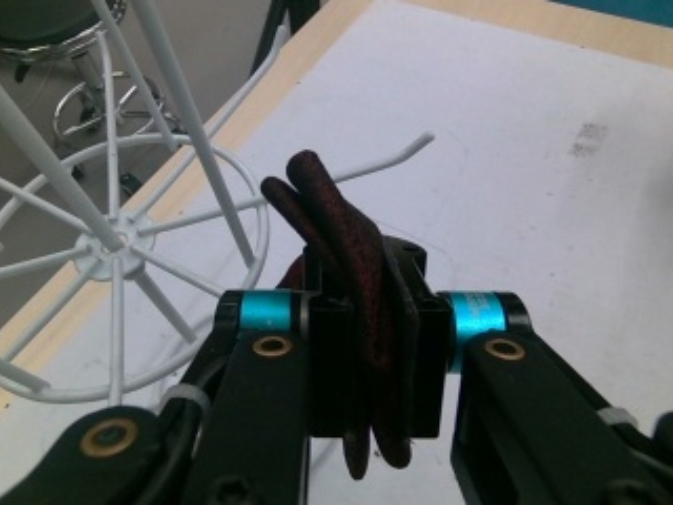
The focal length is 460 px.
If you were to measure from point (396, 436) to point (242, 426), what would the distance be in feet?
0.14

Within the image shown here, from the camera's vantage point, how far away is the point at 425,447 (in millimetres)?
303

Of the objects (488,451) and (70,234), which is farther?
(70,234)

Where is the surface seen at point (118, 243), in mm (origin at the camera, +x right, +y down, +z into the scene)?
(-70, -3, 142)

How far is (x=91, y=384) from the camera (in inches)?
12.93

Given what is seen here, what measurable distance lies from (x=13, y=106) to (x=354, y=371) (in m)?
0.10

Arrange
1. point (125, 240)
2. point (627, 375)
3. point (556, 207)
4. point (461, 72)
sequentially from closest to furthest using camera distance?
1. point (125, 240)
2. point (627, 375)
3. point (556, 207)
4. point (461, 72)

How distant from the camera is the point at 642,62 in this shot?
510 mm

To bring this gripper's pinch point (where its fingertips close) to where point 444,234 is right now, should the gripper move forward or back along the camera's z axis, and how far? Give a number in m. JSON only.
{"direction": "forward", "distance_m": 0.277}

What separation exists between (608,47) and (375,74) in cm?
26.8

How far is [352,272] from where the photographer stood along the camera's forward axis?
3.48 inches

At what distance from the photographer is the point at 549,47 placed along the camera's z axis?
20.56 inches

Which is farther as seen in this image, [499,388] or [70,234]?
[70,234]

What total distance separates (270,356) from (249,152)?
40.2 cm

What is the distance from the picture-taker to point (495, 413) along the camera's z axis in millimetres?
64

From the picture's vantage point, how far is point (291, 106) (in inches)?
18.95

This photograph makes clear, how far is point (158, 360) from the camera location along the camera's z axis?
33.6 centimetres

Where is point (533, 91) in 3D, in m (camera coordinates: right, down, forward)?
(0.204, -0.168, 0.483)

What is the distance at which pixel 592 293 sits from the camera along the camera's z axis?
0.36m

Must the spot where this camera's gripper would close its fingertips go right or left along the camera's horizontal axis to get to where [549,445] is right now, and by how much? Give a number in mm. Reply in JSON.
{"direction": "right", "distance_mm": 21}

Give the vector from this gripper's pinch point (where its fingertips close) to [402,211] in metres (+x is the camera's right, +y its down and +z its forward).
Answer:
(0.053, -0.044, 0.291)

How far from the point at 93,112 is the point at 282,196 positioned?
1548 mm

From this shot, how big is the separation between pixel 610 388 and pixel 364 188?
244 millimetres

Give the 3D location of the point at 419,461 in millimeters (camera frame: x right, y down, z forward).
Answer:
(53, 136, 297)

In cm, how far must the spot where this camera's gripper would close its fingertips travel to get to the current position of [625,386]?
29.5

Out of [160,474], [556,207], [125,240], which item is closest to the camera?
[160,474]

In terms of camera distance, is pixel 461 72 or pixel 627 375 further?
pixel 461 72
